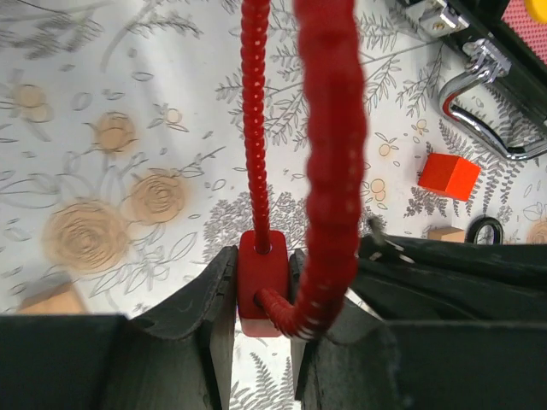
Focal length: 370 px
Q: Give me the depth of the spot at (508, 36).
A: 20.8 centimeters
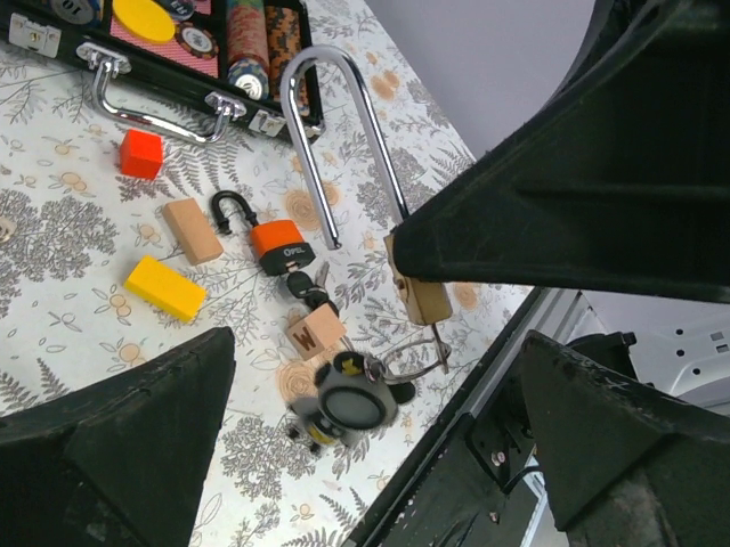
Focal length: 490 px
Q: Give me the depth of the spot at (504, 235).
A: 11.8 centimeters
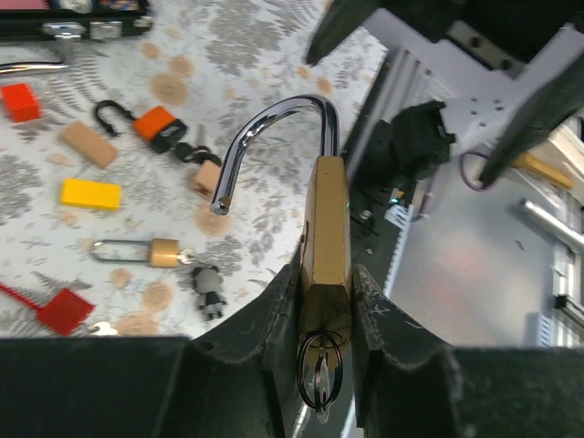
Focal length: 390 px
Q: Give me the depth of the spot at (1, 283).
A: 36.4 centimeters
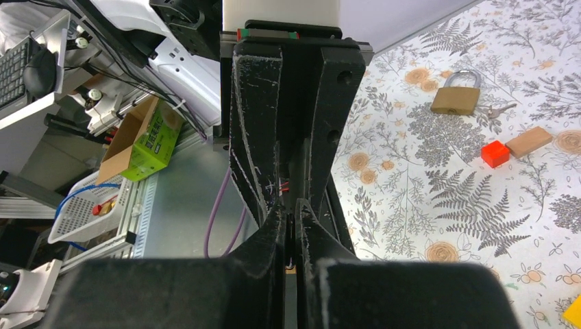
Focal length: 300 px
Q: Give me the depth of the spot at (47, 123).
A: 165.8 centimeters
